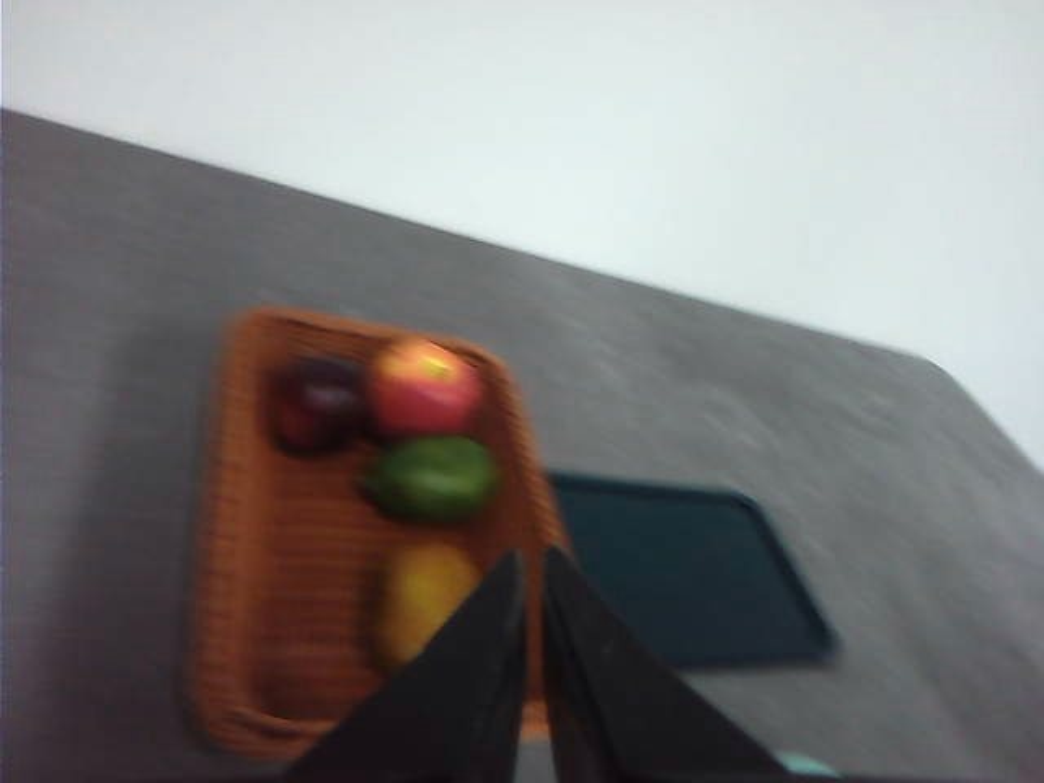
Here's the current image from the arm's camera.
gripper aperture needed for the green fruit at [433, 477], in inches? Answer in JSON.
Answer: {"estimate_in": 2.1}
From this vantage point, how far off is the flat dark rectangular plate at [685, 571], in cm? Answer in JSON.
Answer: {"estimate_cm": 56.0}
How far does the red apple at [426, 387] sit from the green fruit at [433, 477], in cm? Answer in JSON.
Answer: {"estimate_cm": 6.2}
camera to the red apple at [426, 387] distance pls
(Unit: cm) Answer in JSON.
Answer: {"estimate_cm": 47.4}
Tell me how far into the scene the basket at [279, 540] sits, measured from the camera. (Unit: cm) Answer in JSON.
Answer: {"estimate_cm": 42.0}
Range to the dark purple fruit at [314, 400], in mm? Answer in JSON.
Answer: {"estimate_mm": 446}
